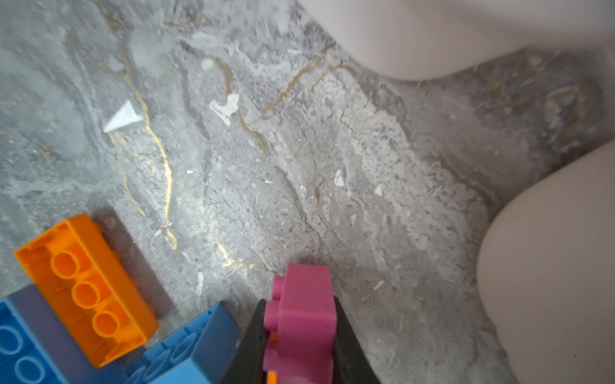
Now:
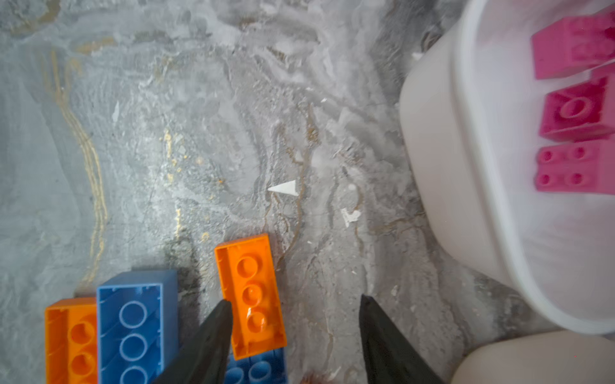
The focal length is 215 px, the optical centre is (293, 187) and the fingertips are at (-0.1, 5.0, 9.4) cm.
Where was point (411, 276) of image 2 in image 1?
[356, 147]
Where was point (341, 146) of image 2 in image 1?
[161, 11]
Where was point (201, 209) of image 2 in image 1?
[48, 196]
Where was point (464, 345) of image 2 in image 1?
[487, 207]
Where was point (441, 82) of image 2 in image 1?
out of view
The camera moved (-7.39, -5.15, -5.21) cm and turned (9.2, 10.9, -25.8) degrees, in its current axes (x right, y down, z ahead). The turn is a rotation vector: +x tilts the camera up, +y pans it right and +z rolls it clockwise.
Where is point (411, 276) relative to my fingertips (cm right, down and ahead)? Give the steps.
In image 1: (356, 147)
Lens distortion: small
Without the rotation = (356, 147) rotated by (-9.2, -10.9, 25.8) degrees = (317, 203)
Shift in x = 317 − 411 = -94 px
Pixels from centre = 317 − 293 = 24 px
Depth = (focal length × move right − pixels from centre × move ahead) / shift = (215 × (-7.39) − 24 × (-5.21)) / (-94) = (-1588.85 − (-125.04)) / (-94) = -1463.81 / (-94) = 15.6 cm
Right of the camera ≈ 8.7 cm
Down from the camera ≈ 6.0 cm
Offset = (right, down, depth) − fingertips = (8.7, 6.0, 15.6) − (-0.1, 5.0, 9.4) = (8.8, 1.0, 6.2) cm
Between the fingers? no
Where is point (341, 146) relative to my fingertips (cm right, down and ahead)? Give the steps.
In image 1: (161, 11)
Lens distortion: small
Without the rotation = (161, 11) rotated by (-9.2, -10.9, 25.8) degrees = (206, 3)
Shift in y = 3 − 146 = -143 px
Pixels from centre = 3 − 187 = -184 px
Depth = (focal length × move down − pixels from centre × move ahead) / shift = (215 × (-5.15) − (-184) × (-5.21)) / (-143) = (-1107.25 − 958.64) / (-143) = -2065.89 / (-143) = 14.4 cm
Right of the camera ≈ 3.3 cm
Down from the camera ≈ -2.6 cm
Offset = (right, down, depth) − fingertips = (3.3, -2.6, 14.4) − (-0.1, 5.0, 9.4) = (3.4, -7.6, 5.0) cm
Between the fingers? no
